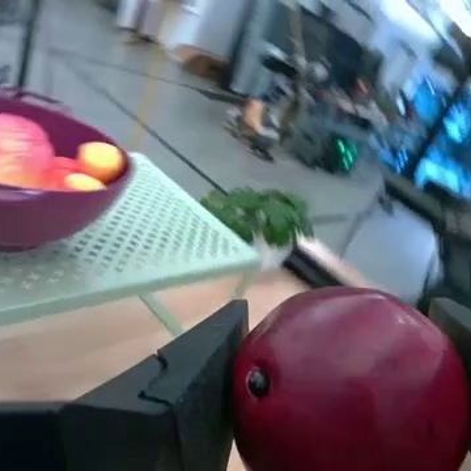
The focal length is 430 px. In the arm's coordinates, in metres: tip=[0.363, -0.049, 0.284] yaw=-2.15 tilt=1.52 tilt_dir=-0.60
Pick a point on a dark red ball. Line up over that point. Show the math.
Dark red ball: pixel (353, 380)
Going straight down, the gripper lands: below the image
Error right in the image ≈ -0.005 m
Error up in the image ≈ -0.037 m, after correcting for the viewing angle (in raw pixels, the point is above the landing spot)
Image right, in the arm's axes = (cos(yaw), sin(yaw)) = (cos(-2.15), sin(-2.15)) = (-0.547, -0.837)
Image up, in the arm's axes = (-sin(yaw), cos(yaw)) = (0.837, -0.547)
Move = error right × image right + error up × image up = -0.005 × (-0.547, -0.837) + (-0.037) × (0.837, -0.547) = (-0.028, 0.024) m
Target = tip + move = (0.363, -0.049) + (-0.028, 0.024) = (0.335, -0.025) m
Distance to move = √((-0.028)² + 0.024²) = 0.037 m
Lined up already (within 0.02 m)? 0.037 ≥ 0.02, so no
